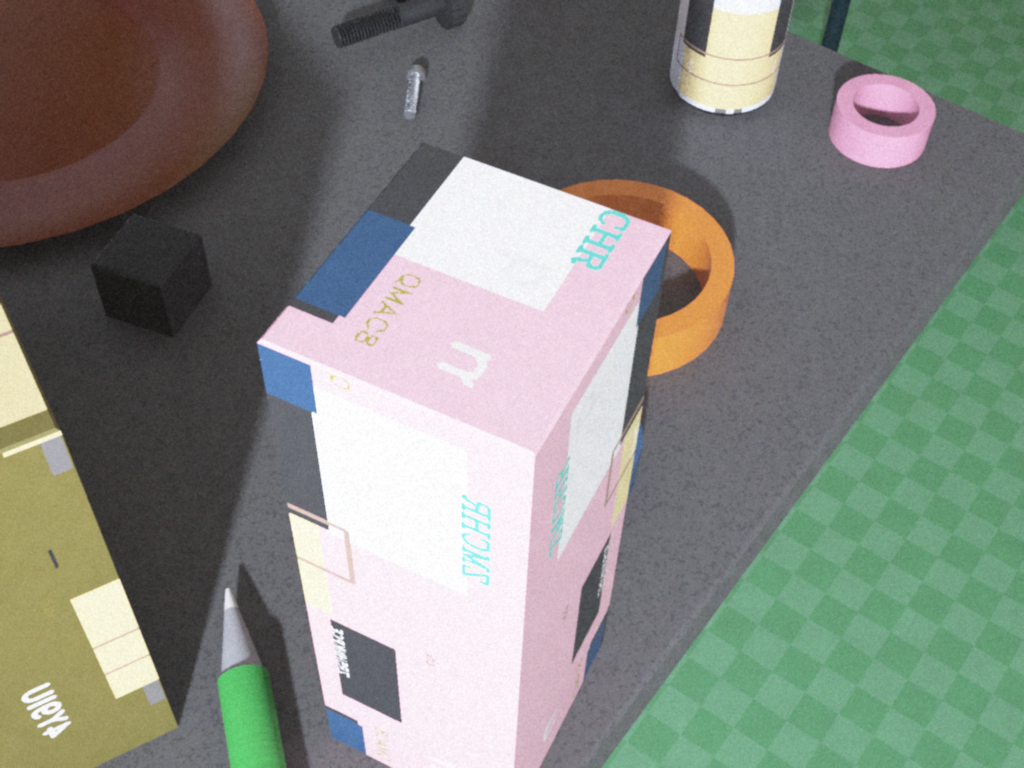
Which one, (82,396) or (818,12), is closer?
(82,396)

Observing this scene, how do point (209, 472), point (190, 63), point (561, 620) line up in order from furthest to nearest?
point (190, 63) → point (209, 472) → point (561, 620)

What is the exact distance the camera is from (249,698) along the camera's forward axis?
0.439m

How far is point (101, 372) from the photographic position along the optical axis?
0.547 meters

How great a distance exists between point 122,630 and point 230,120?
0.308 metres

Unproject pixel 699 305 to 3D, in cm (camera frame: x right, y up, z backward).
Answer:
(7.7, 3.2, -54.7)

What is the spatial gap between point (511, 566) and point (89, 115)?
42.8 centimetres

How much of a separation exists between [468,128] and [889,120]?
211 millimetres

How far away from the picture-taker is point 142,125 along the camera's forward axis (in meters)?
0.636

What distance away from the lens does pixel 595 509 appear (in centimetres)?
36.0

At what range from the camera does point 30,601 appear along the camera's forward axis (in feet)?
1.183

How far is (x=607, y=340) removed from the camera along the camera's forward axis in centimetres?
29.5

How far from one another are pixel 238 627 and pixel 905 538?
128.5cm

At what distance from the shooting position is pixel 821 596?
155.3cm

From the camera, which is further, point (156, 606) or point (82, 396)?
point (82, 396)

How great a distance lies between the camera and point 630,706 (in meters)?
0.463

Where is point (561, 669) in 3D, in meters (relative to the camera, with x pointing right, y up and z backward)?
(0.015, -0.088, -0.410)

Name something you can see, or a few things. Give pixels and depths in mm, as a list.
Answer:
- cube (152, 275): 538 mm
